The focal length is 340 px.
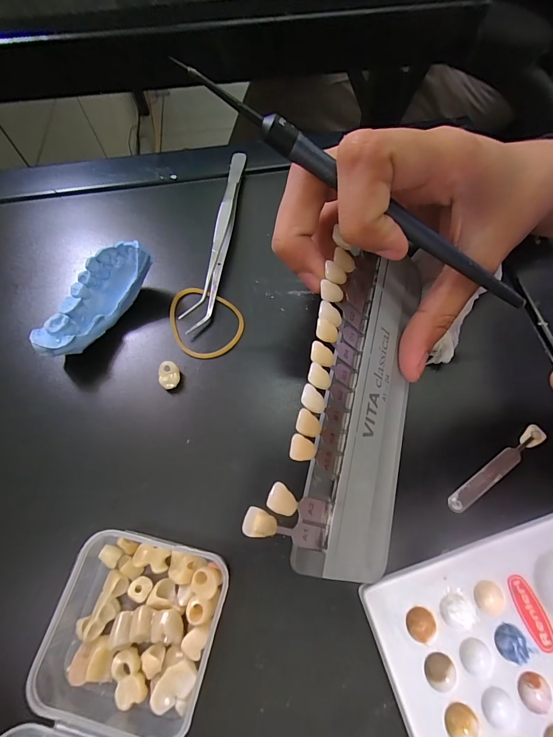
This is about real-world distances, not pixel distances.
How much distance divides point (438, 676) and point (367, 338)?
121mm

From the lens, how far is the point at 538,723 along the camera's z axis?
10.8cm

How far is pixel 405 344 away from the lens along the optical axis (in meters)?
0.15

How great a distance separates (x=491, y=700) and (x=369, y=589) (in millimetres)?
48

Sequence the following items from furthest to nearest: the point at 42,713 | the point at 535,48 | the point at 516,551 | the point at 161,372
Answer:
the point at 535,48
the point at 161,372
the point at 516,551
the point at 42,713

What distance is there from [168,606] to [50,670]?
0.05 metres

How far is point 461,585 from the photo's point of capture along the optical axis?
0.12 metres

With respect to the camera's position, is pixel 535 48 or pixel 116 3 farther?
pixel 535 48

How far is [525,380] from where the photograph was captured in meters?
0.19

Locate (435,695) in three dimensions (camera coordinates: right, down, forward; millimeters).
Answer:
(52, 108, 111)

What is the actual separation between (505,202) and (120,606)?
220mm

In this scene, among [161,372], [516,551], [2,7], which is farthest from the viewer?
[2,7]

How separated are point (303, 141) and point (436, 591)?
16.3 centimetres

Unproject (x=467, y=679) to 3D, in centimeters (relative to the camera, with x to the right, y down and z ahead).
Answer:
(6.4, 10.4, 11.3)

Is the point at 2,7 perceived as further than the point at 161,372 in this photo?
Yes

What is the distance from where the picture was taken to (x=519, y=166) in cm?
14.2

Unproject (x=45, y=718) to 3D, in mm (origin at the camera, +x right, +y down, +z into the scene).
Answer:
(-72, 110, 106)

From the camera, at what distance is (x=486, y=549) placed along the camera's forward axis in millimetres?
129

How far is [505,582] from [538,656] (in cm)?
2.2

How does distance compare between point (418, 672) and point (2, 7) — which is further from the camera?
point (2, 7)

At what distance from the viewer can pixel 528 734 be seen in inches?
4.22

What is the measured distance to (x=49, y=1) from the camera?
0.22m

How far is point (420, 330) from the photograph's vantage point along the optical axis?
150 millimetres
